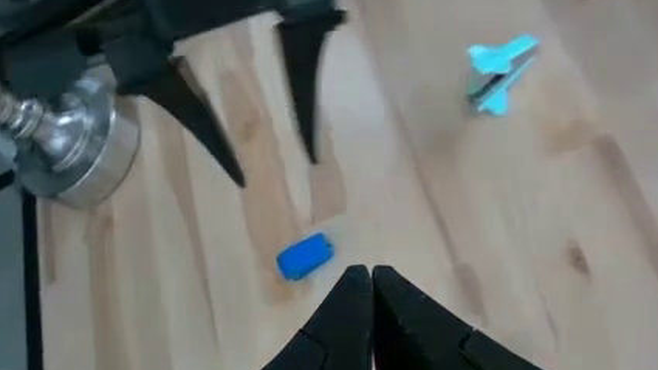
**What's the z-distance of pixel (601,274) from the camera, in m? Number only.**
0.294

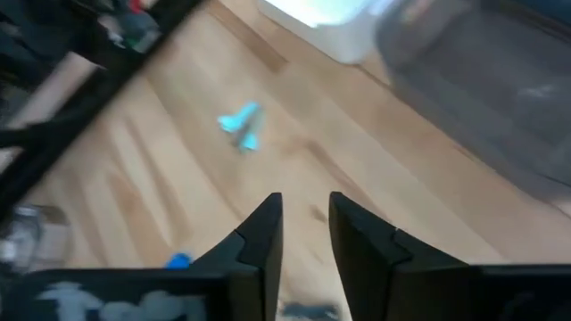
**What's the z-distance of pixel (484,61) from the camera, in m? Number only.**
0.269

